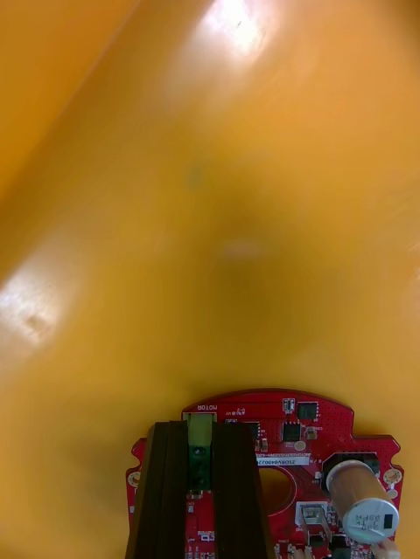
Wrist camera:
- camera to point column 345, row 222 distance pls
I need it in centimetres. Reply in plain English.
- Measured from the camera, point column 345, row 222 is 8.6 centimetres away.
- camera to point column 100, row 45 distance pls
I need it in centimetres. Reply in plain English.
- Measured from the camera, point column 100, row 45 is 7.1 centimetres away.
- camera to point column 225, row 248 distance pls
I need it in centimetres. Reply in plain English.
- Measured from the camera, point column 225, row 248 is 8.9 centimetres away.
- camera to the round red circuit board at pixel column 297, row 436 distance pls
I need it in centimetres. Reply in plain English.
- Measured from the camera, the round red circuit board at pixel column 297, row 436 is 11.2 centimetres away.
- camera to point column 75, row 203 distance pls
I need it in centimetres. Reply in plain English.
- Measured from the camera, point column 75, row 203 is 8.4 centimetres away.
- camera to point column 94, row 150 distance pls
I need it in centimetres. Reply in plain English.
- Measured from the camera, point column 94, row 150 is 8.0 centimetres away.
